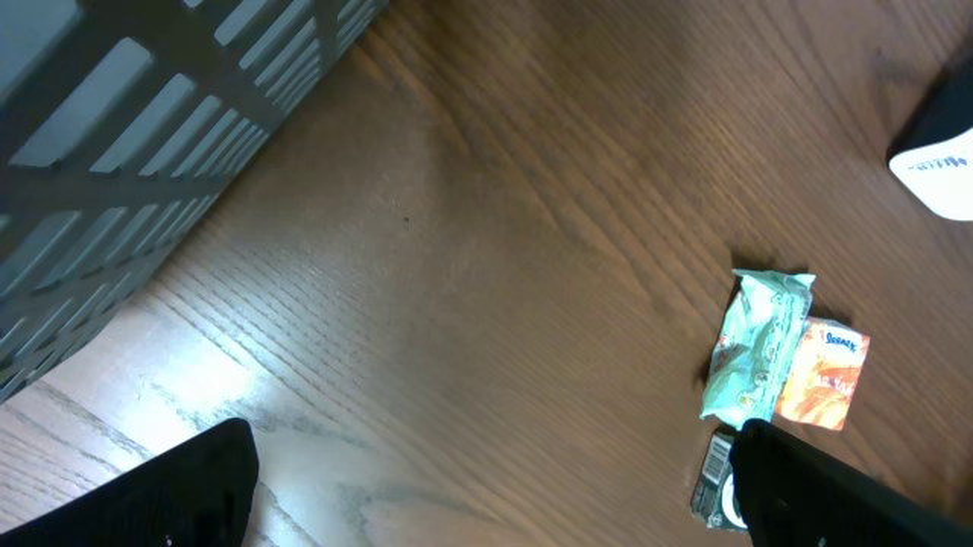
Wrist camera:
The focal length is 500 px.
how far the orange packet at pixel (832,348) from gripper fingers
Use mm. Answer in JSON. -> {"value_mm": 353}
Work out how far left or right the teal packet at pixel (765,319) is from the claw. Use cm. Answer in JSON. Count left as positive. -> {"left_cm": -18.6}
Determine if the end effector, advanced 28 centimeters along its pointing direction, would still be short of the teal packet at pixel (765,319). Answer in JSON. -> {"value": false}
